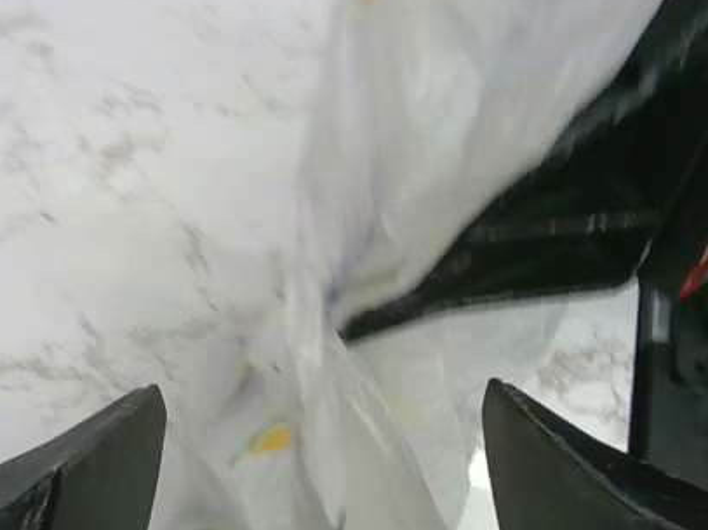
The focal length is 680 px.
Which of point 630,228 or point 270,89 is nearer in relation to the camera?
point 630,228

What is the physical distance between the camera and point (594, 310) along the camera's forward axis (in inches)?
17.84

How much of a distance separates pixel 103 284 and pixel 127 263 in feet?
0.070

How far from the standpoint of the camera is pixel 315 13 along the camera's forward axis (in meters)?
0.547

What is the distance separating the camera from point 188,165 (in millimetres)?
488

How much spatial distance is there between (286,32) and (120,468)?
18.73 inches

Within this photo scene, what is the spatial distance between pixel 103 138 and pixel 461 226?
410mm

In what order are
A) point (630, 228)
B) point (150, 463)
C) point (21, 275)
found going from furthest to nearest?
1. point (21, 275)
2. point (630, 228)
3. point (150, 463)

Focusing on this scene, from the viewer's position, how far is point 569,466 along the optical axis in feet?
0.327

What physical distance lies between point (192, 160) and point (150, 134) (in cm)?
3.9

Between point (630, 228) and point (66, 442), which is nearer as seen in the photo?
point (66, 442)

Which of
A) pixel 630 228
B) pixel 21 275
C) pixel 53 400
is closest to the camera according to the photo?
pixel 630 228

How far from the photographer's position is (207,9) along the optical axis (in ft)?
1.790

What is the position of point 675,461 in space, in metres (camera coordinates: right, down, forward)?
(0.195, 0.119, 0.411)

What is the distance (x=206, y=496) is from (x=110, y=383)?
95 mm

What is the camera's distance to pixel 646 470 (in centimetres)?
9.9

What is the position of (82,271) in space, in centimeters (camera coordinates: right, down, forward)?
(-18.3, 0.5, 45.2)

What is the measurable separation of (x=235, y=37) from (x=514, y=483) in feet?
1.569

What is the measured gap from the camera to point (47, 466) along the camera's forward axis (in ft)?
0.306

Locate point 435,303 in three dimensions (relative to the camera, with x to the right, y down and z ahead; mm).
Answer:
(20, 9, 166)

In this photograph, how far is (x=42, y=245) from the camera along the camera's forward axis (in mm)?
459

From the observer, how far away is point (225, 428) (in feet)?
1.352
